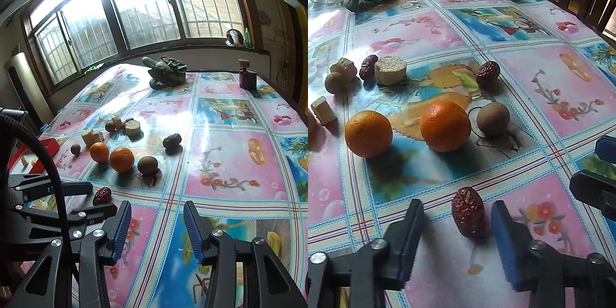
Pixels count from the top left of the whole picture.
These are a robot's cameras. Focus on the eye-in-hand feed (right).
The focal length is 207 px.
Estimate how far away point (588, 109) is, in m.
0.179
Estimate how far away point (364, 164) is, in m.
0.143
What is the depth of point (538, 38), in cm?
24.0
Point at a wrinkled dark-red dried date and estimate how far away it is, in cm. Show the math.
Position in the image: (468, 216)
Edge pixels: (452, 216), (484, 211)
Size in the image = sqrt((484 - 452)^2 + (216 - 211)^2) = 32 px
Physical size ≈ 1.9 cm
Distance = focal length * physical size / size in the image = 207 * 1.9 / 32 = 12.3 cm
